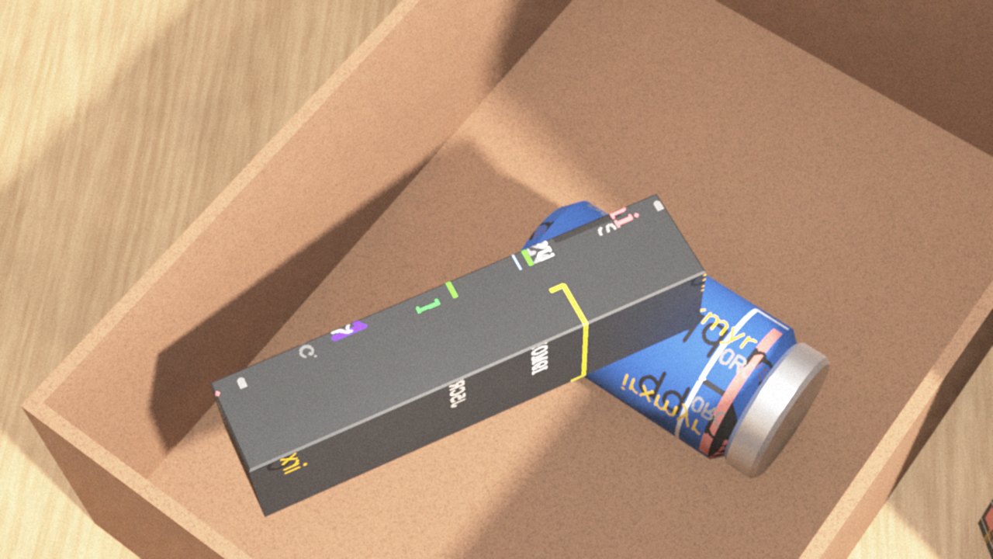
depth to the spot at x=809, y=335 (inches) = 30.5
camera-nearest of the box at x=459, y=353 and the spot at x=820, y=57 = box at x=459, y=353
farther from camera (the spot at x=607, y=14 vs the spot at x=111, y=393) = spot at x=607, y=14
